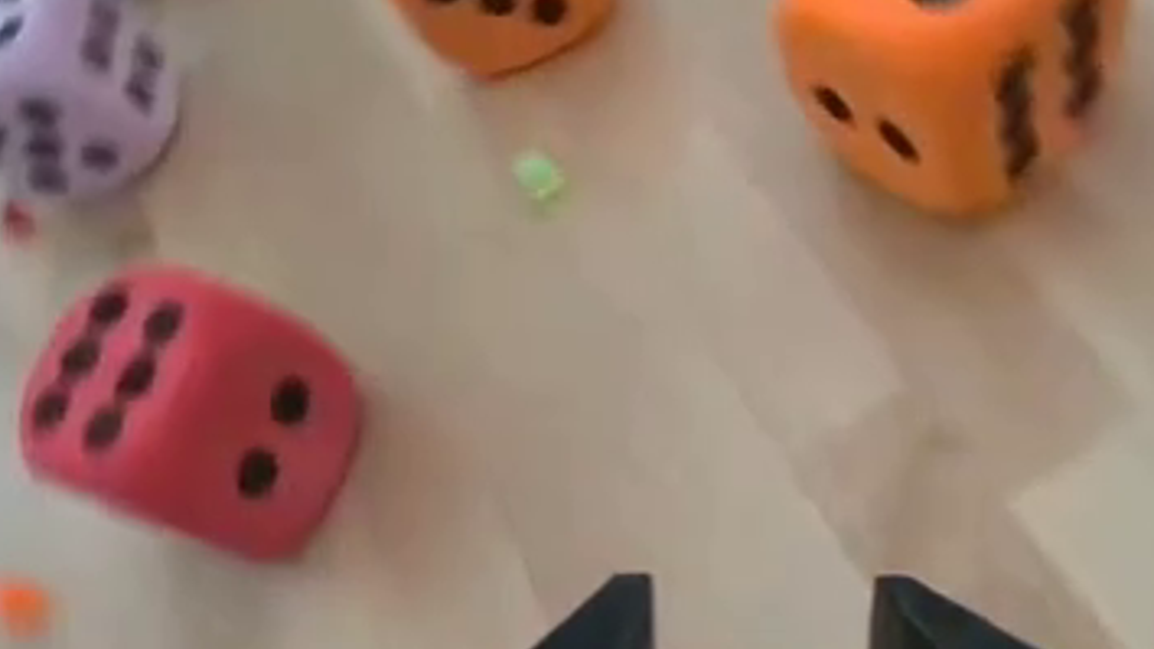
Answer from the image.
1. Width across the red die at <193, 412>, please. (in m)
0.106 metres.
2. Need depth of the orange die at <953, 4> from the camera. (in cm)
28.6 centimetres.
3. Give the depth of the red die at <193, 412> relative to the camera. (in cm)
33.5 centimetres.
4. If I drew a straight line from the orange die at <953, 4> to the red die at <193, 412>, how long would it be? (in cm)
25.7 centimetres.
